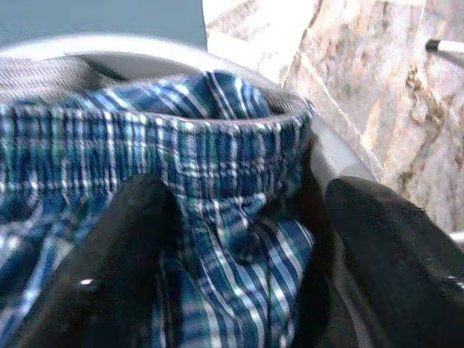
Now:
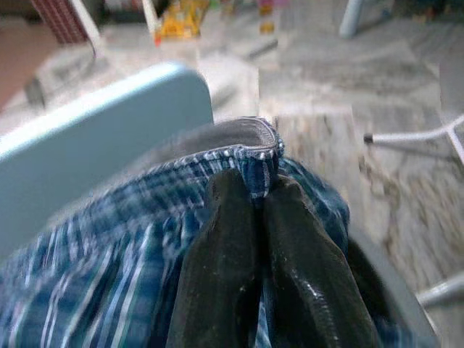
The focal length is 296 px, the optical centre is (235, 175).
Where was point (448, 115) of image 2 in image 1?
out of view
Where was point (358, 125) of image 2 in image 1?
[426, 23]
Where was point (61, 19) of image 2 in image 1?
out of view
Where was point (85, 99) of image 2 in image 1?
out of view
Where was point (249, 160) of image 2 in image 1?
moved
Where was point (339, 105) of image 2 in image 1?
out of view
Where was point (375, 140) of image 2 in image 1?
[440, 49]
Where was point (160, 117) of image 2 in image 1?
out of view
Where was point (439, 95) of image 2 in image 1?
out of view
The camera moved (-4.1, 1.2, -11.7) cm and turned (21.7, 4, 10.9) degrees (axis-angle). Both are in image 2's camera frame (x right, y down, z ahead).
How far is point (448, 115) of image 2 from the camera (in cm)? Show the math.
Match in image 1: out of view, so can't triangulate
Estimated depth ≈ 106.1 cm
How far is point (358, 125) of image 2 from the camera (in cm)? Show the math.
Match in image 1: (426, 23)
Lens distortion: small
Without the rotation = (426, 23) rotated by (-21.7, -4, -10.9) degrees = (360, 124)
Parallax in x = 360 − 358 = 2 px, too small to triangulate
Estimated depth ≈ 105.7 cm
